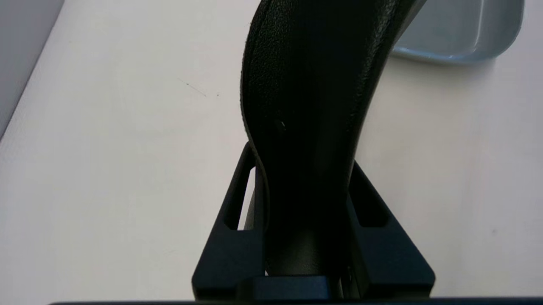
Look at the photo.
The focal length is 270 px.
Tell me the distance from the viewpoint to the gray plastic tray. 22 centimeters
